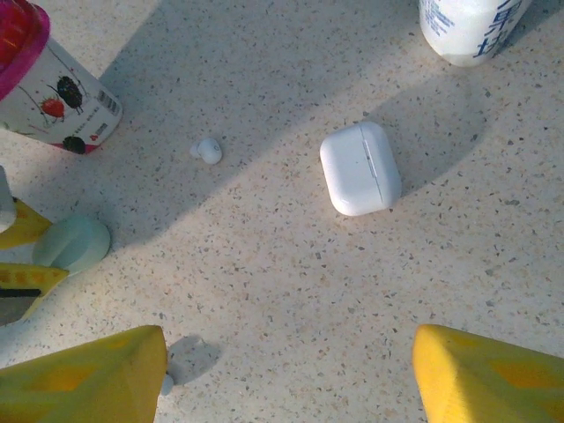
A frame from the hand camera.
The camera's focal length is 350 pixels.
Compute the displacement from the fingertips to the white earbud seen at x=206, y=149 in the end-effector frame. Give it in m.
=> Looks like 0.060 metres to the left, 0.001 metres up and 0.187 metres forward.
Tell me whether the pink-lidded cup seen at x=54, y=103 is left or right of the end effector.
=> I'd say left.
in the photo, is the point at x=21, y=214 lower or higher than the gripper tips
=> The point at x=21, y=214 is higher in the photo.
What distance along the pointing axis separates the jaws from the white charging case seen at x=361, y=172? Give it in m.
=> Approximately 0.134 metres.
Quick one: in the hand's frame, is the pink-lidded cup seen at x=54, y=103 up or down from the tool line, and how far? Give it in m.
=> The TCP, moving up or down in gripper coordinates to center on the pink-lidded cup seen at x=54, y=103, needs to go 0.034 metres up.
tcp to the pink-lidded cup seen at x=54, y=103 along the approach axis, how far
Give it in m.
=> Estimated 0.196 metres.
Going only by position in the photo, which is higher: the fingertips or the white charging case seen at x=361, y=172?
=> The white charging case seen at x=361, y=172 is higher in the photo.
